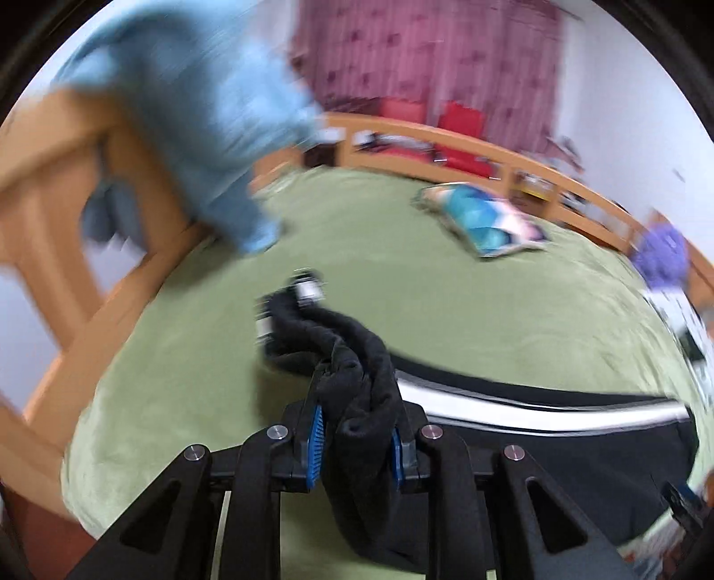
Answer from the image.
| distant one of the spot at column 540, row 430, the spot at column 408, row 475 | spot at column 540, row 430 |
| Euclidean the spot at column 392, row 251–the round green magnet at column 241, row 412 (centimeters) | not in the image |
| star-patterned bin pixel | not found |
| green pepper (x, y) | not in this picture |
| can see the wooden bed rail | yes |
